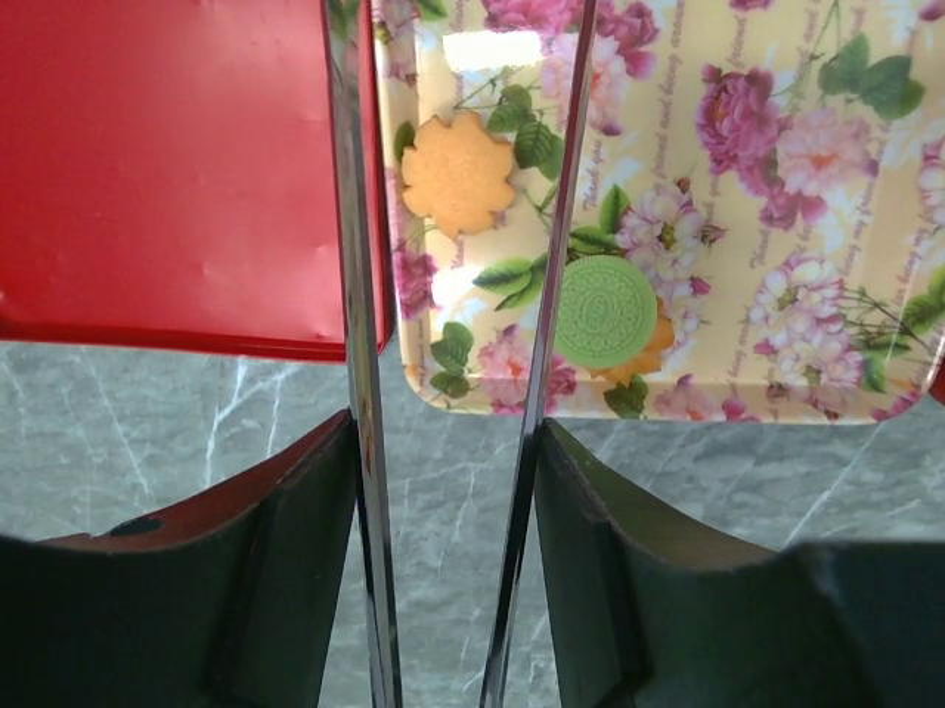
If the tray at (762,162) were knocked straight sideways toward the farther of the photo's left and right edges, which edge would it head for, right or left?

Left

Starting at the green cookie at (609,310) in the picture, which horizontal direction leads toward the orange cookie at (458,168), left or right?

Left

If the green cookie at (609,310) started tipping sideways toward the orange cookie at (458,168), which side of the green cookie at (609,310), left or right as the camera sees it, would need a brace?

Left

